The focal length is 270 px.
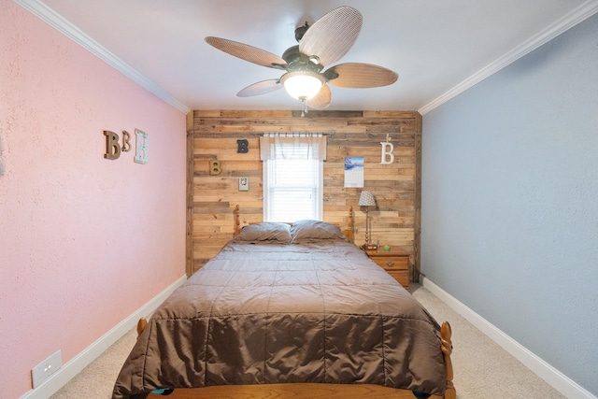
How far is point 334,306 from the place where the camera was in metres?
1.57

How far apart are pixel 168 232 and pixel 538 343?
3620mm

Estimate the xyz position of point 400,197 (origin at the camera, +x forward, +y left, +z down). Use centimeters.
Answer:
(383, -142, -3)

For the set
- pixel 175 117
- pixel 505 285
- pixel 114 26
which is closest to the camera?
pixel 114 26

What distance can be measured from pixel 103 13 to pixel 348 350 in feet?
8.19

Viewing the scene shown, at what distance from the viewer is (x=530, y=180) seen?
204 cm

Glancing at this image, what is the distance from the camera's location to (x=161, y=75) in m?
2.62

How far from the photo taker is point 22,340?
156 centimetres

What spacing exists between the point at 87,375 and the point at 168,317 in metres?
1.00

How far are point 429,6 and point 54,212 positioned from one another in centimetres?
266

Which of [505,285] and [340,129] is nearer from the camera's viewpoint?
[505,285]

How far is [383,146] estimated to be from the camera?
12.3 ft

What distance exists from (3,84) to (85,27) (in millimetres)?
704

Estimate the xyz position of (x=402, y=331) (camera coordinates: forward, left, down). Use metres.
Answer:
(1.52, -0.57, 0.73)

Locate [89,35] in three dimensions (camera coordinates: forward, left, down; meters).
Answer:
(1.96, 1.50, -1.17)

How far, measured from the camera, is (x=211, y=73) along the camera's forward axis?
2559 mm

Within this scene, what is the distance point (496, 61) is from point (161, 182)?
3.48 meters

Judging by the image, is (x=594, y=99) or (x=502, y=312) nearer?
(x=594, y=99)

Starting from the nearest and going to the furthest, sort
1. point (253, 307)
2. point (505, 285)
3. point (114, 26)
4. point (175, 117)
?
point (253, 307) → point (114, 26) → point (505, 285) → point (175, 117)

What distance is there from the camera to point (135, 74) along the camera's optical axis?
8.32ft

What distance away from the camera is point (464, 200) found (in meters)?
2.85

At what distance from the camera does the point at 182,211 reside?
146 inches

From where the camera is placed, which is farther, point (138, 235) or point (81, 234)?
point (138, 235)
